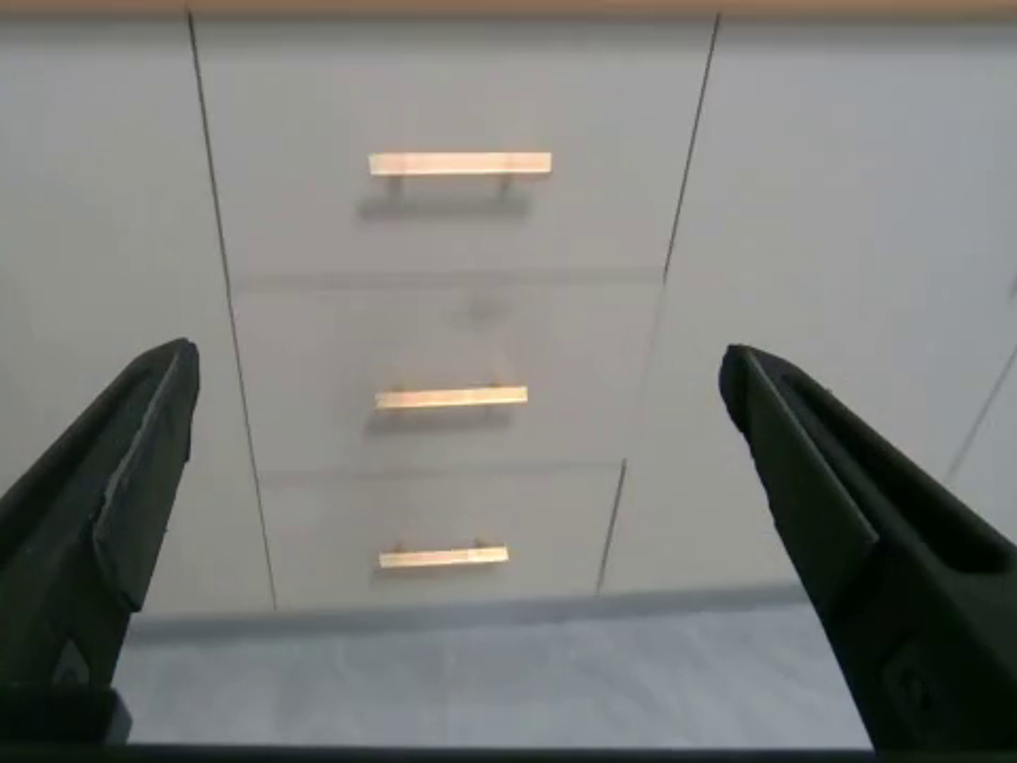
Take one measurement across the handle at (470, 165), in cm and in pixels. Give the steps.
True size: about 15.1 cm
Edges: (369, 165), (549, 165)
Size in pixels = 549 - 369 = 180 px
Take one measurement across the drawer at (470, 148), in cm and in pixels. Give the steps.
True size: about 39.5 cm
Edges: (212, 148), (687, 148)
Size in pixels = 687 - 212 = 475 px
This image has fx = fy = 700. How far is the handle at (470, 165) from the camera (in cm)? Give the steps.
Depth = focal length * true size / size in pixels = 700 * 15.1 / 180 = 58.7 cm
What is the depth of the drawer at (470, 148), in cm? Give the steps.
Depth = focal length * true size / size in pixels = 700 * 39.5 / 475 = 58.2 cm
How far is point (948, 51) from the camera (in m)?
0.562
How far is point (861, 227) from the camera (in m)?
0.644
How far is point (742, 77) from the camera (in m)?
0.560
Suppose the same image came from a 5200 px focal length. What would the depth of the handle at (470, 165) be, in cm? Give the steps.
Depth = focal length * true size / size in pixels = 5200 * 15.1 / 180 = 436.2 cm
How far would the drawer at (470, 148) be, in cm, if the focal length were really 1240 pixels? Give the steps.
Depth = focal length * true size / size in pixels = 1240 * 39.5 / 475 = 103.1 cm
